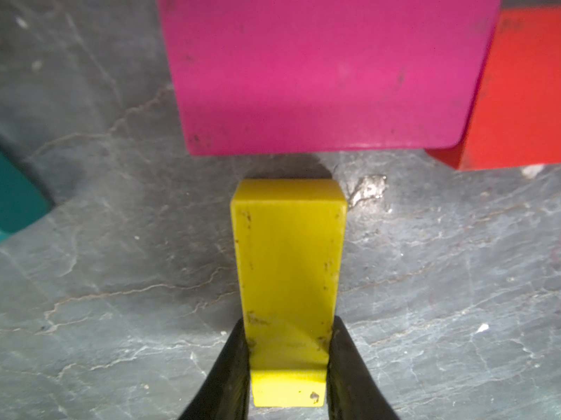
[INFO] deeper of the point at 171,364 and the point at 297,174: point at 171,364
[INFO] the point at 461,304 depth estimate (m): 0.096
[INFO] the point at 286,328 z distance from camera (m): 0.075
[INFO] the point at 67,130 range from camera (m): 0.062
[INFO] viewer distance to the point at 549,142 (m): 0.051
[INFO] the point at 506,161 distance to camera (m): 0.053
